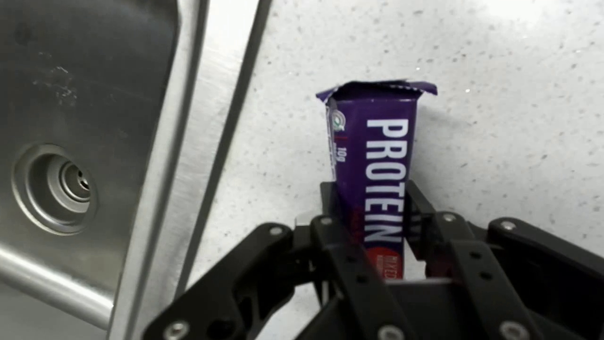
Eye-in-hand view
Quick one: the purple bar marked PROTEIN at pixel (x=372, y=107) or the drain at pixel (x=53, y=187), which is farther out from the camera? The drain, I'd say.
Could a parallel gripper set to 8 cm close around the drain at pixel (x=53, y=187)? no
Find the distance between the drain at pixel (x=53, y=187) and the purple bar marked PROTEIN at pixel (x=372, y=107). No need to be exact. Somewhere around 0.45 m.
